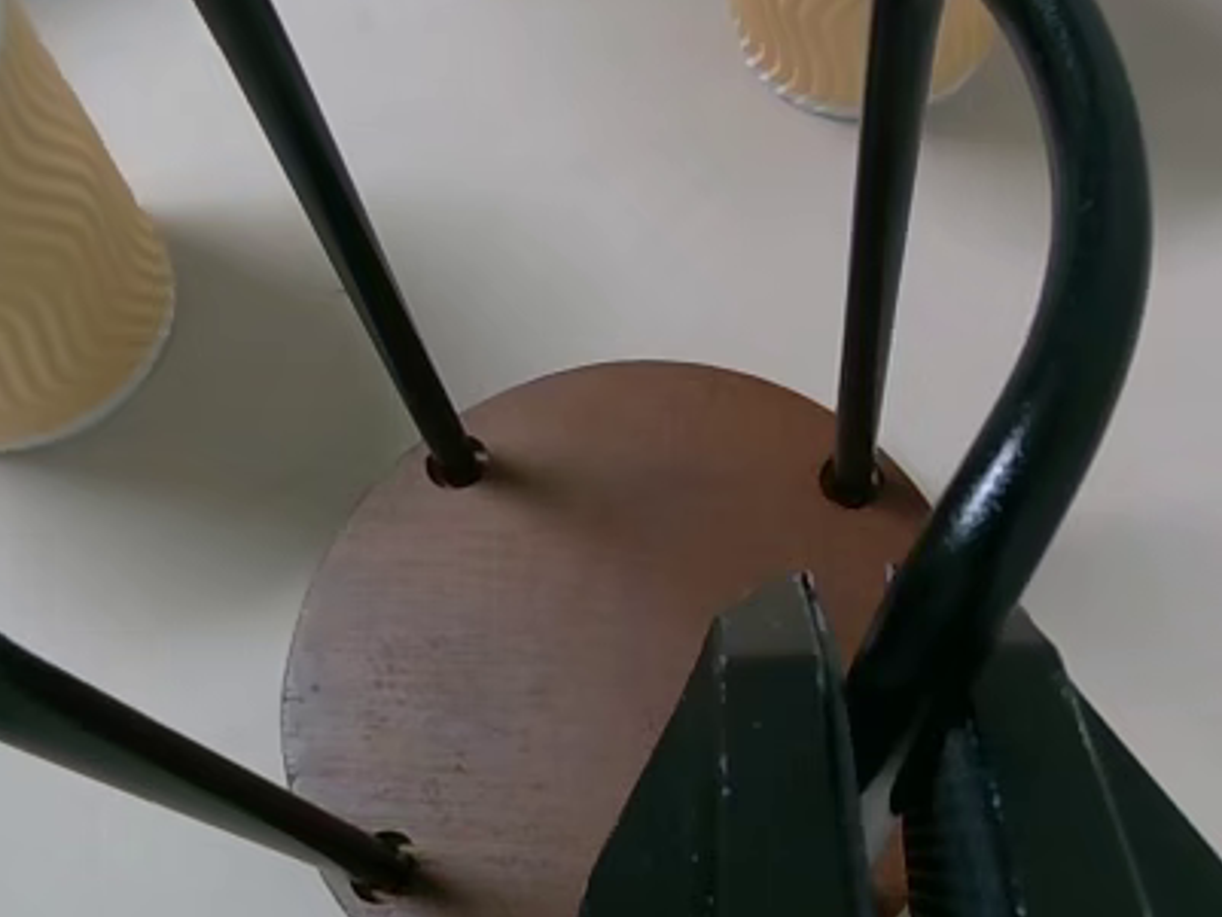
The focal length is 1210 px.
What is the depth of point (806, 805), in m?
0.065
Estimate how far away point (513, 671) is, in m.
0.168
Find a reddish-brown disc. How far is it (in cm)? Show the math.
Location: (556, 671)
Edge pixels: (351, 912), (758, 379)
Span in pixels = sqrt((758 - 351)^2 + (912 - 379)^2) = 671 px
Actual span: about 9.5 cm
Depth = focal length * actual span / span in pixels = 1210 * 9.5 / 671 = 17.1 cm
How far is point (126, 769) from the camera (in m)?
0.091
